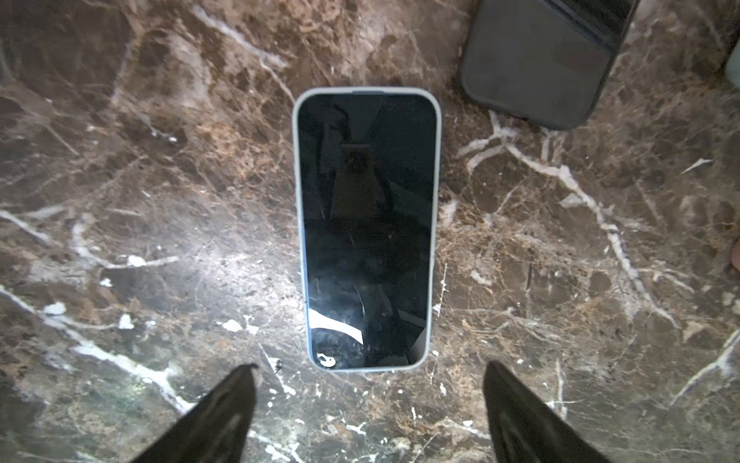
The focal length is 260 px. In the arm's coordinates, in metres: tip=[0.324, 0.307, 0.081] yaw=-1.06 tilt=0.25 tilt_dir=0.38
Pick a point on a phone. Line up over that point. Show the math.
Phone: pixel (366, 132)
Going straight down, the gripper lands at: (363, 297)
Error right in the picture ≈ 0.002 m
Error up in the picture ≈ 0.085 m
Picture right, in the arm's axes = (cos(yaw), sin(yaw)) = (cos(-1.06), sin(-1.06)) = (0.489, -0.872)
Picture up, in the arm's axes = (-sin(yaw), cos(yaw)) = (0.872, 0.489)
Move = error right × picture right + error up × picture up = 0.002 × (0.489, -0.872) + 0.085 × (0.872, 0.489) = (0.075, 0.040) m
Goal = tip + move = (0.324, 0.307) + (0.075, 0.040) = (0.399, 0.347) m
Distance to move = √(0.075² + 0.040²) = 0.085 m
Lined up already (within 0.02 m)? 0.085 ≥ 0.02, so no
